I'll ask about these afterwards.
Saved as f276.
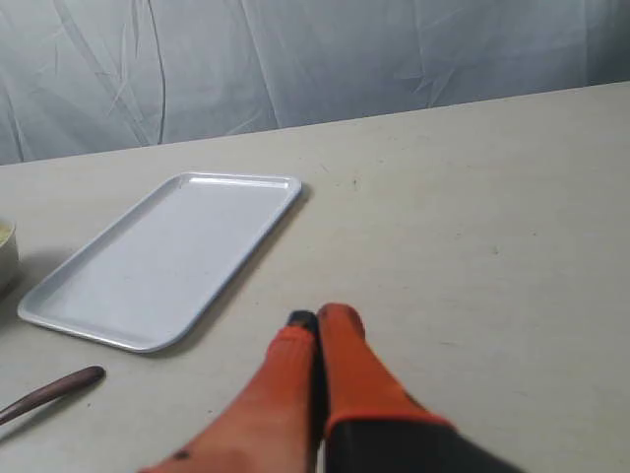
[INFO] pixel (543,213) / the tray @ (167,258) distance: 35.0 centimeters
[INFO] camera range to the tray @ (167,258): 48.0 centimeters
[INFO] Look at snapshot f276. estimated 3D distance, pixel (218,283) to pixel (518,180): 29.7 centimeters
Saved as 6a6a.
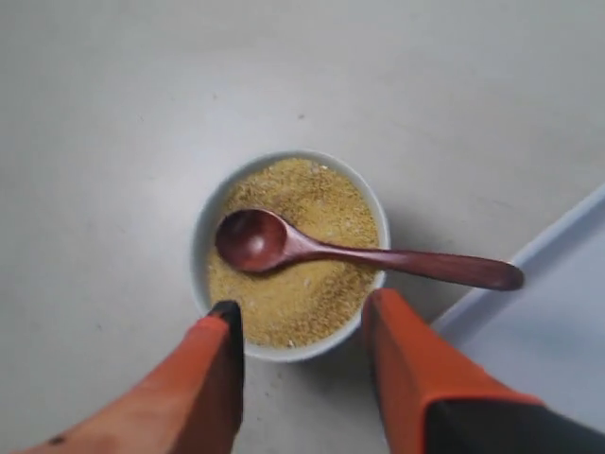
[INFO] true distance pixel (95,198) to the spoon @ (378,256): 26.6 centimeters
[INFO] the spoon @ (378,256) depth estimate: 24.4 centimeters
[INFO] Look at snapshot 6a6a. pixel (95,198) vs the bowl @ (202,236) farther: Pixel (95,198)
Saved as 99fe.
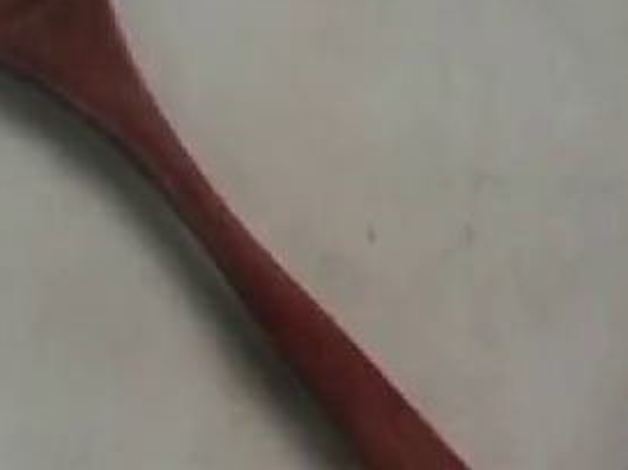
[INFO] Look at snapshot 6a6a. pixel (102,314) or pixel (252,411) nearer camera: Pixel (252,411)
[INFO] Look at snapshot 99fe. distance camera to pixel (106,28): 18.8 centimeters
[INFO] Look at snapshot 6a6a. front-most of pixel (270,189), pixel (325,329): Pixel (325,329)
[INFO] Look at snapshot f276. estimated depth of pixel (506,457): 26.2 centimeters
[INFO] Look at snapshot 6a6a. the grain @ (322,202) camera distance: 28.1 centimeters
